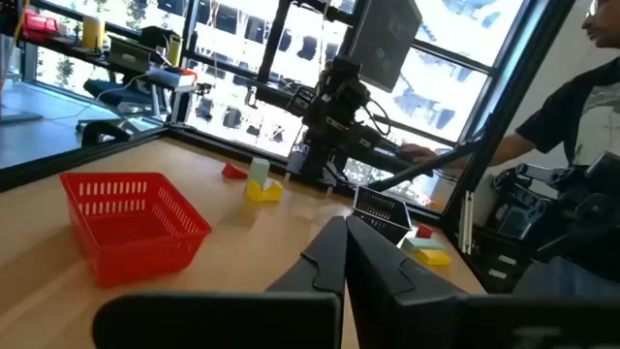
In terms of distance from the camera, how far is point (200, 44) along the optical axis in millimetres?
3224

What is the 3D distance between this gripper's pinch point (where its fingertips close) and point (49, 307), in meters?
0.294

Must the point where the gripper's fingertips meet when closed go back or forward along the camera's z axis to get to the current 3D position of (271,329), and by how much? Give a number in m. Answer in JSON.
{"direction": "back", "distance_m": 0.074}

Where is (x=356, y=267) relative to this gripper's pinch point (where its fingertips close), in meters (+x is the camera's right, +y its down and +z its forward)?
(0.001, 0.004, -0.028)

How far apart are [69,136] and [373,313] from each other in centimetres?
334.3

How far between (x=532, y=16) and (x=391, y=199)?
3322 mm

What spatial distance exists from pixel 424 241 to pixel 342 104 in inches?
12.85

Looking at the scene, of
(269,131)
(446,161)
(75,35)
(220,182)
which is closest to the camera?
(220,182)

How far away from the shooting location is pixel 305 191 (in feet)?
2.348

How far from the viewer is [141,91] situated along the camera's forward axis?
8.674ft

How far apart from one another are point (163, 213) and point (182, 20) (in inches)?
132.32

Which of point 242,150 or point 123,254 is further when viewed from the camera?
point 242,150

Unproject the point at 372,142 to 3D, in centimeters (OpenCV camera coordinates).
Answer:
(12.4, -7.4, 65.3)

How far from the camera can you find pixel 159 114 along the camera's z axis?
2.909 metres

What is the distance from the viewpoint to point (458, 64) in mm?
3265

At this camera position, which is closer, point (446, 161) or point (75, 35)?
point (446, 161)

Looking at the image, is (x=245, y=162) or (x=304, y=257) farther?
(x=245, y=162)

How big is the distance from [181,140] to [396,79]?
3.278 feet

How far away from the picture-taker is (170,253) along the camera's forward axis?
326 millimetres

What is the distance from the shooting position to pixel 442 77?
3.321 m

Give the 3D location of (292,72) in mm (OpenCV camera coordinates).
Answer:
(-202, -1019, 3027)

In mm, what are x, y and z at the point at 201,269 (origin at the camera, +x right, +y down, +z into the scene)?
(-134, 109, 372)

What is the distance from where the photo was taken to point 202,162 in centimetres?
67.8

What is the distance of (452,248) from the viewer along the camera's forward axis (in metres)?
0.698

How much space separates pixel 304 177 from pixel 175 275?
1.462ft

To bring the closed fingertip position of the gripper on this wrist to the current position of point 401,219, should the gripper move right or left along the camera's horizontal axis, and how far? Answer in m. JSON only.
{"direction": "right", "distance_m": 0.172}

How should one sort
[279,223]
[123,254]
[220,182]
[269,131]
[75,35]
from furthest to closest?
[269,131]
[75,35]
[220,182]
[279,223]
[123,254]
